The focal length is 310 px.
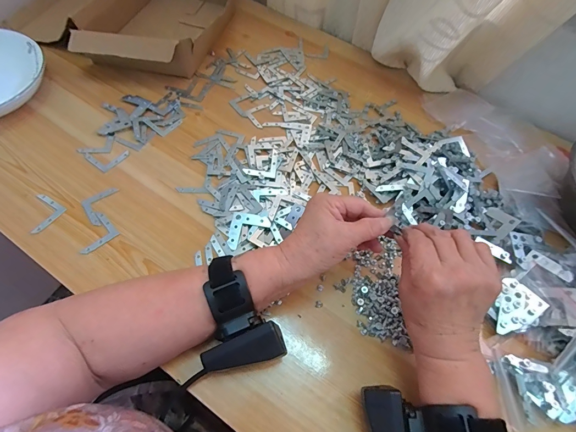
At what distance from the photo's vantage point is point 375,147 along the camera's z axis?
0.462 m

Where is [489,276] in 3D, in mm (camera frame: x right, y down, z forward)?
(159, 48, 249)

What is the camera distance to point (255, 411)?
0.282 metres

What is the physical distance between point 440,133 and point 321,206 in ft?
0.991

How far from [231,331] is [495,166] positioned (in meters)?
0.428

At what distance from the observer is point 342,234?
0.895 ft

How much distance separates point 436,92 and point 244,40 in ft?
1.214

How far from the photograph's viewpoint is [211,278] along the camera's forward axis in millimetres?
271

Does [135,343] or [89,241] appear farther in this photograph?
[89,241]

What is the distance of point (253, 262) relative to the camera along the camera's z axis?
27.6 centimetres

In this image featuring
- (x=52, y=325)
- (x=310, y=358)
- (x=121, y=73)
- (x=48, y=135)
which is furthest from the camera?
(x=121, y=73)

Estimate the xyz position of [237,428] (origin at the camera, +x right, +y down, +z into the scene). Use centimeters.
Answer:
(-4.4, 18.5, 27.4)

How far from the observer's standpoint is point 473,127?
1.636 ft

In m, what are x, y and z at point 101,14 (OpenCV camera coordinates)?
(-0.325, -0.353, 0.550)

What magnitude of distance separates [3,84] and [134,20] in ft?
0.857

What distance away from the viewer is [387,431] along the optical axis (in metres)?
0.255

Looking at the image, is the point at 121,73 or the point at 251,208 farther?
the point at 121,73

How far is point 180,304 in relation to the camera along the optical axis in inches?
10.30

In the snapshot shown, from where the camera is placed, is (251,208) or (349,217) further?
(251,208)

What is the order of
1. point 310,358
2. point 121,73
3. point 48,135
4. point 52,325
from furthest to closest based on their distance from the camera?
point 121,73 → point 48,135 → point 310,358 → point 52,325

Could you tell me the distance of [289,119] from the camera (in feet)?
1.590

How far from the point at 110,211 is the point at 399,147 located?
386 mm

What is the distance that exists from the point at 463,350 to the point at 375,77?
48.6 cm
